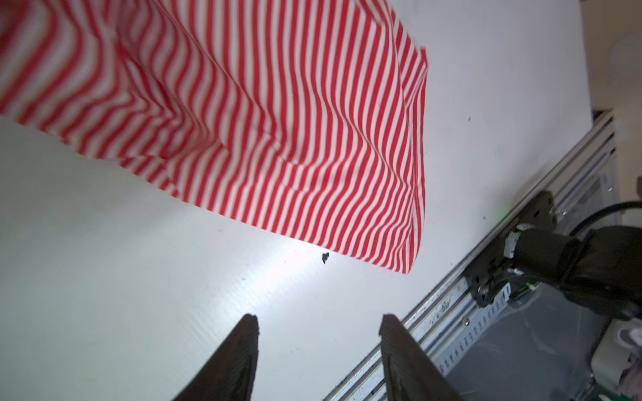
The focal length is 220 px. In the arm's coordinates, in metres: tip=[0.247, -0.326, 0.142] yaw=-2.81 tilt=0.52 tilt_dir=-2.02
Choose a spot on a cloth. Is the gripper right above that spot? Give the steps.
Cloth: at (278, 139)
Spot straight below the gripper: (266, 243)
Offset right in the image: about 0.011 m
Offset up in the image: about 0.090 m
Image right, in the arm's axes = (cos(yaw), sin(yaw)) = (cos(-2.81), sin(-2.81)) = (-0.946, -0.326)
Image up, in the arm's axes = (-sin(yaw), cos(yaw)) = (0.326, -0.946)
Move = offset right * image right + offset up * image up = 0.011 * (-0.946, -0.326) + 0.090 * (0.326, -0.946) = (0.019, -0.089) m
Target = tip + move = (0.247, -0.326) + (0.019, -0.089) = (0.266, -0.415) m
Length of the move = sqrt(0.019^2 + (-0.089)^2) = 0.091 m
Lined up (within 0.02 m)? 0.091 >= 0.02, so no
